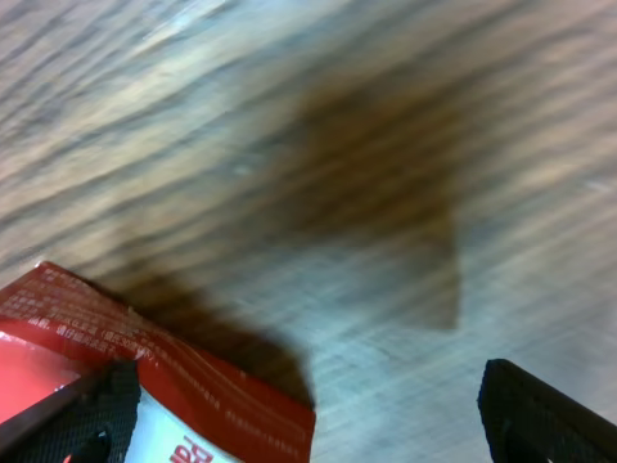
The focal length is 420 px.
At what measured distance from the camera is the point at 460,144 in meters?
0.096

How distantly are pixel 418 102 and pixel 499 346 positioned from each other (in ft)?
0.228

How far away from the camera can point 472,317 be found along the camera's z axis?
0.111 metres

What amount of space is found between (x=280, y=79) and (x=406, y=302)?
0.210ft

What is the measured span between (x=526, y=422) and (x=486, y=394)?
0.055ft

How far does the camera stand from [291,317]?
0.112 m

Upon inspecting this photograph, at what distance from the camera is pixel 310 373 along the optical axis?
118 mm

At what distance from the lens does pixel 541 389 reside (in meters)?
0.075

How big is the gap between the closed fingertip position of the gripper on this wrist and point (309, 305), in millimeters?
22

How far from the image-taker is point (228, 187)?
10.0cm

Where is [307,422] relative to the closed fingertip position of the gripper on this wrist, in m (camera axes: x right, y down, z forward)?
(0.001, 0.020, 0.023)

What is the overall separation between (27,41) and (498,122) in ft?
0.347

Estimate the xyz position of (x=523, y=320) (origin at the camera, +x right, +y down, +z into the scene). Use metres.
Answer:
(0.057, 0.024, 0.111)

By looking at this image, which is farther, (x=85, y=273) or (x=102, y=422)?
(x=85, y=273)

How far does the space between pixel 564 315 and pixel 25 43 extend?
0.146 metres

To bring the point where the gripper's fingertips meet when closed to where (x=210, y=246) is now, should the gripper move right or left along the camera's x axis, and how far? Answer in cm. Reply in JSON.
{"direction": "left", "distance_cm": 2.4}

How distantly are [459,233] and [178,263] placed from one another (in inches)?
2.81

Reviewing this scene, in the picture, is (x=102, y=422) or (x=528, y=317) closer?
(x=102, y=422)

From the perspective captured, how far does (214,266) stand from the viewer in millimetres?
108

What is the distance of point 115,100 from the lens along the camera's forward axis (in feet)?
0.308

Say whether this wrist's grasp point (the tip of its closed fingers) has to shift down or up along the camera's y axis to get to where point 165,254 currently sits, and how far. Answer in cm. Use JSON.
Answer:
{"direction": "up", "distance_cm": 2.9}

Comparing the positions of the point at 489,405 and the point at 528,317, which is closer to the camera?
the point at 489,405

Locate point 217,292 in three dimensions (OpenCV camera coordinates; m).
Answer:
(-0.024, 0.016, 0.110)

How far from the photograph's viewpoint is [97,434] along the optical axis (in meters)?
0.080

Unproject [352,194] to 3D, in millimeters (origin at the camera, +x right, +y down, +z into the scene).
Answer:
(11, -9, 100)
